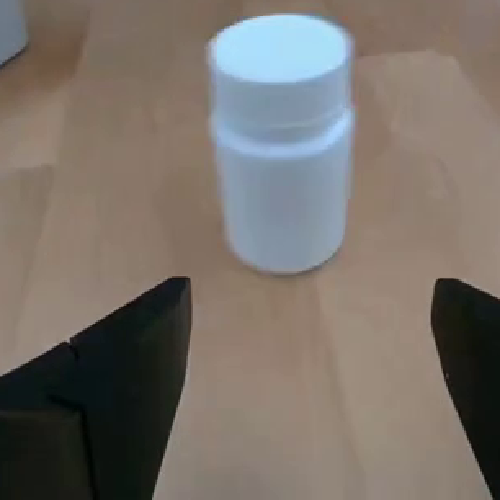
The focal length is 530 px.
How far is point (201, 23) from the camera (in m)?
0.302
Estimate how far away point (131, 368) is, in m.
0.072
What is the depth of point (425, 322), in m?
0.154
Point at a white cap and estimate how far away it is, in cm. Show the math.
Position in the image: (281, 53)
Edges: (211, 72), (348, 72)
Span in pixels = 348 - 211 = 137 px
Physical span ≈ 3.4 cm
Depth = focal length × physical span / span in pixels = 530 × 3.4 / 137 = 13.2 cm
